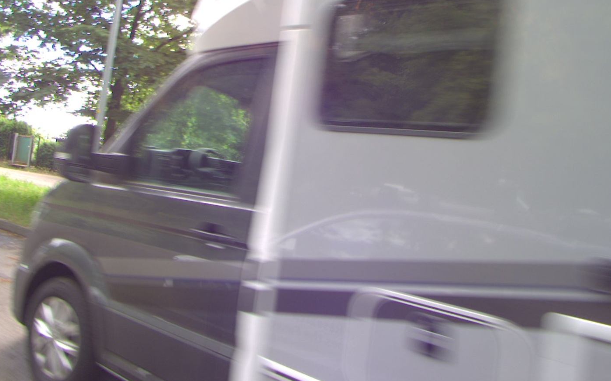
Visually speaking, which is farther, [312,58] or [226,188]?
[226,188]

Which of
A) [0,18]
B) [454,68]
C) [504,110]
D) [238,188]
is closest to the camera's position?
[504,110]

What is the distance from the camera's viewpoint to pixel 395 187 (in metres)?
1.49

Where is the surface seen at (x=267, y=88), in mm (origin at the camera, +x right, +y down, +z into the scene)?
(-185, -472, 2065)

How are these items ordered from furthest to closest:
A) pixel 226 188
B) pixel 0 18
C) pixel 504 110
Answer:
pixel 0 18 → pixel 226 188 → pixel 504 110

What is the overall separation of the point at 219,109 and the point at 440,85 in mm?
1109

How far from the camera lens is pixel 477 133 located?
136 cm

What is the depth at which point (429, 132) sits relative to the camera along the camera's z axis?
67.1 inches

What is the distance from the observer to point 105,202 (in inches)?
98.9

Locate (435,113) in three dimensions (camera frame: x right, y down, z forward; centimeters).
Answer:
(47, -27, 157)

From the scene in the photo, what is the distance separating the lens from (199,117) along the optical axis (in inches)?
89.3

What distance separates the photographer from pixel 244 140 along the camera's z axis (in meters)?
2.03

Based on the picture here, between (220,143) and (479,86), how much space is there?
1.22m

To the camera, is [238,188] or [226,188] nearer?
[238,188]

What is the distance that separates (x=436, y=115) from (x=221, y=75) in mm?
1162

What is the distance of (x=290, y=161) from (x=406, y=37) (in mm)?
661

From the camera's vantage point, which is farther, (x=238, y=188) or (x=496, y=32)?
(x=238, y=188)

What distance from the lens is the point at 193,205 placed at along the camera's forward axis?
2168 millimetres

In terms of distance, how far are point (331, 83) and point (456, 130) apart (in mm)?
642

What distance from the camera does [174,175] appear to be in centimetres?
247

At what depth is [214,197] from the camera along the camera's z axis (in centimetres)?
216

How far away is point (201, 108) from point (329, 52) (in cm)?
85

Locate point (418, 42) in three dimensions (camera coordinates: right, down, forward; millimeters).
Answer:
(460, -582, 1751)
